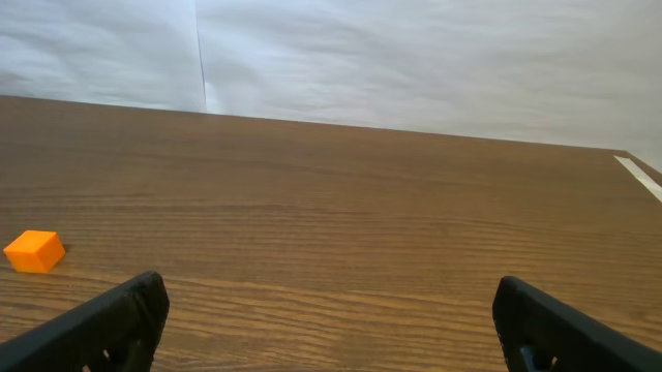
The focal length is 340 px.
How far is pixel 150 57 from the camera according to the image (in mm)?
578

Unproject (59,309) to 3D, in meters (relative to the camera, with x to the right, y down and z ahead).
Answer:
(-0.217, 0.097, 0.271)

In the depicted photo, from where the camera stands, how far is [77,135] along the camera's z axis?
0.520m

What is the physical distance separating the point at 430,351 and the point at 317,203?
21.6 centimetres

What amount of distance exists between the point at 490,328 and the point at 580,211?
280mm

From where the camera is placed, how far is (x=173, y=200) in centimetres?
40.6

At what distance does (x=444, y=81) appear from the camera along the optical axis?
584mm

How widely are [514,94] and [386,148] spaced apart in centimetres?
25.1

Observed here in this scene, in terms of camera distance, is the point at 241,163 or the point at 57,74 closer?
the point at 241,163

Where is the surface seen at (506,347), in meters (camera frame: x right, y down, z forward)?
(0.048, 0.043, 0.092)

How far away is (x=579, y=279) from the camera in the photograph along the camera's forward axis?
35.1 cm

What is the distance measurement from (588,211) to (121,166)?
0.642 meters

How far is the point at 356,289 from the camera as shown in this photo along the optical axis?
0.316m

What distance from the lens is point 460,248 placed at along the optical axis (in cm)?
37.7

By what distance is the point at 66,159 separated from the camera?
462mm

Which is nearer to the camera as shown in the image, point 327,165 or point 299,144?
point 327,165

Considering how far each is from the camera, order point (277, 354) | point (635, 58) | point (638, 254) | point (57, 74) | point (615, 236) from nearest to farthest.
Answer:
point (277, 354) < point (638, 254) < point (615, 236) < point (635, 58) < point (57, 74)
